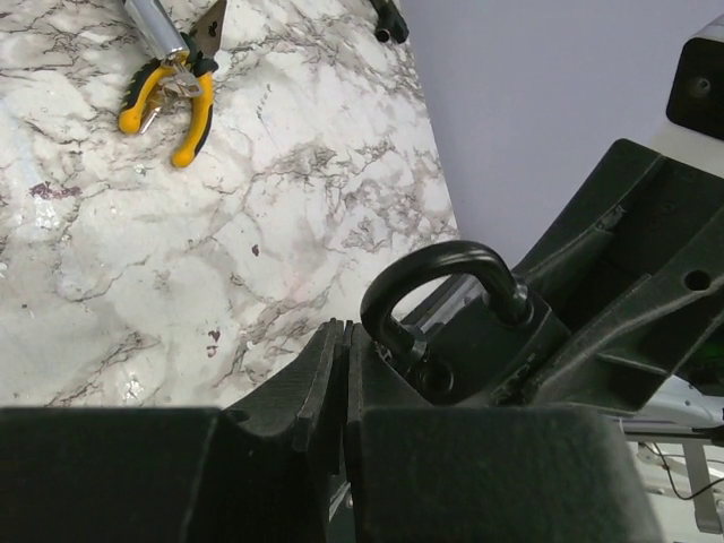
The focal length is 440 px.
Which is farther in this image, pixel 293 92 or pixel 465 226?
pixel 465 226

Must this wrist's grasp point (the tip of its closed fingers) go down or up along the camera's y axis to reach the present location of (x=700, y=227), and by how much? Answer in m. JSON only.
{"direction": "up", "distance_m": 0.039}

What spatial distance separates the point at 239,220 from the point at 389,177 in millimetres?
270

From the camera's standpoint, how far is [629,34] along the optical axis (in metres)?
0.579

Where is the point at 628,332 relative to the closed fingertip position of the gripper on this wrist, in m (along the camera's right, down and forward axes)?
(0.101, 0.001, 0.009)

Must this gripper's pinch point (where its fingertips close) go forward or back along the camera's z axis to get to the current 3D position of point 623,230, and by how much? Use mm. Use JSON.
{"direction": "forward", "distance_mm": 49}

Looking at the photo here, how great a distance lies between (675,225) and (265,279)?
279 millimetres

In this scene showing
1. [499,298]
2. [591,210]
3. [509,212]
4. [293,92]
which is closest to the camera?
[499,298]

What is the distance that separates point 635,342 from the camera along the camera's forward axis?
6.85 inches

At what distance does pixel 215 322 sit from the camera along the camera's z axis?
31.7 centimetres

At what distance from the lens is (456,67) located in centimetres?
69.2

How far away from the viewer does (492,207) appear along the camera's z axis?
2.409ft

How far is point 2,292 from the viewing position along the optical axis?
21.6cm

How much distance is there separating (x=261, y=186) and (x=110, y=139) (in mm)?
126

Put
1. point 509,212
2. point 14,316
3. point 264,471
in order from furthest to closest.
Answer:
point 509,212, point 14,316, point 264,471

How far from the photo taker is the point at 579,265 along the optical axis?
7.69 inches

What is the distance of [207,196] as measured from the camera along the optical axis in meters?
0.327

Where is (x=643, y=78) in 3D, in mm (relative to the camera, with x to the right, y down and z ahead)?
(371, -266, 587)

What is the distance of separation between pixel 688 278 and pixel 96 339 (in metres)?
0.288

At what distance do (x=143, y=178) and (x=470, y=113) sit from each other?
556mm

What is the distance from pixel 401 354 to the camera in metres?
0.132

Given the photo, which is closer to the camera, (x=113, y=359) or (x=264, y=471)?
(x=264, y=471)

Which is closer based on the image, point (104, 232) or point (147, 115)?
point (104, 232)

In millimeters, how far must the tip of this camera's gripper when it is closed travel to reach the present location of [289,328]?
239

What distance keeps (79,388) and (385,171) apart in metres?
0.418

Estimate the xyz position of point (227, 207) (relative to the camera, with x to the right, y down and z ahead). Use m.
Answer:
(-0.107, -0.054, 0.342)

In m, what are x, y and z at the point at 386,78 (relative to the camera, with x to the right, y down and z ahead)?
(0.028, -0.271, 0.603)
